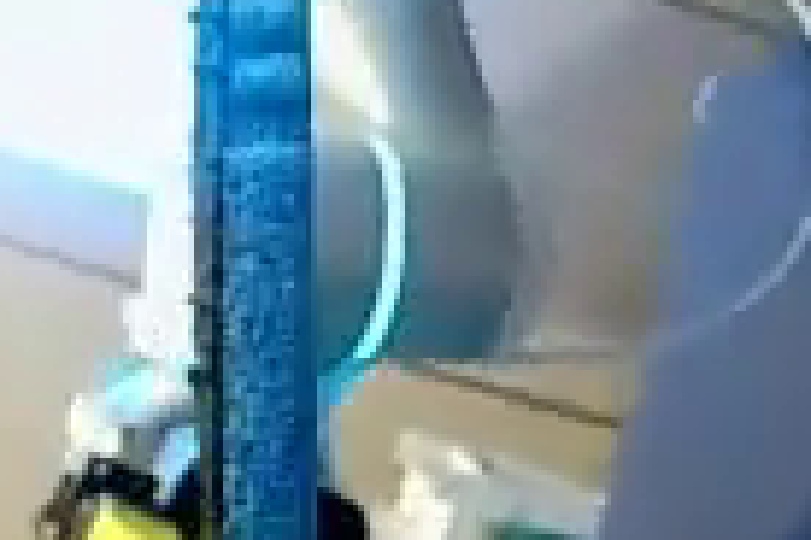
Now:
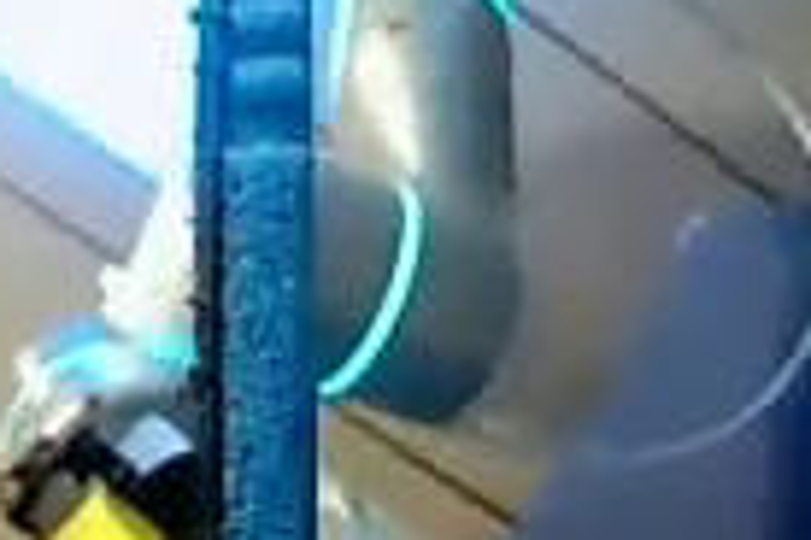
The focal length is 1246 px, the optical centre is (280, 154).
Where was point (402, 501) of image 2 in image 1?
[519, 440]
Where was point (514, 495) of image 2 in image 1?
[613, 400]
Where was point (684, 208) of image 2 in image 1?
[698, 76]
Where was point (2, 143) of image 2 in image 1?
[45, 217]
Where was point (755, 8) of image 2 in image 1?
out of view
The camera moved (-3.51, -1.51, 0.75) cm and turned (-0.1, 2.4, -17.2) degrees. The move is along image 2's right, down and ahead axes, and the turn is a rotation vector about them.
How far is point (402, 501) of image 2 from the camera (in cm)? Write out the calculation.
In image 1: (519, 440)
Lens distortion: too large to triangulate
Estimated depth ≈ 232.4 cm
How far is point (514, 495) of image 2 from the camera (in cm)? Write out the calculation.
In image 1: (613, 400)
Lens distortion: too large to triangulate
Estimated depth ≈ 233.8 cm
